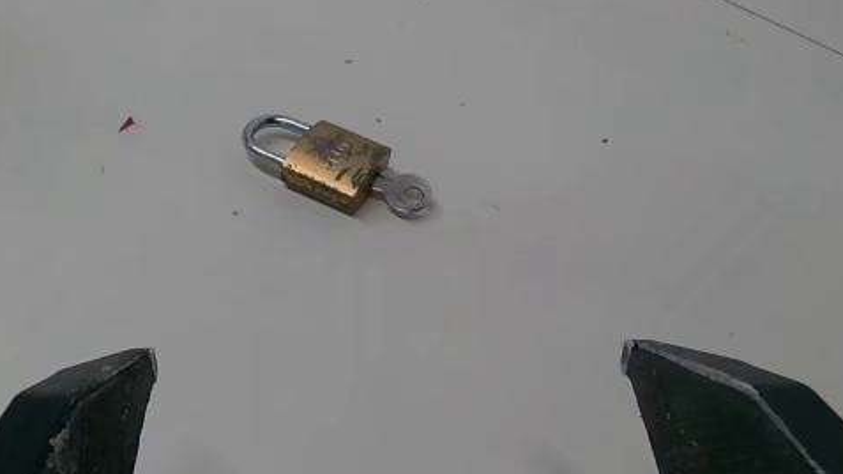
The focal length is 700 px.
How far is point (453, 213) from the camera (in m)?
0.193
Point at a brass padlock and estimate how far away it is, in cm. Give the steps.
Location: (336, 167)
Opposite edges: (247, 128), (429, 207)
Span in the image = √((429 - 247)² + (207 - 128)²) = 198 px
True span ≈ 5.7 cm
Distance from the camera = focal length × true span / span in the image = 700 × 5.7 / 198 = 20.2 cm
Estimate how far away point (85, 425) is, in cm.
7.6
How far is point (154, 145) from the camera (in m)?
0.201
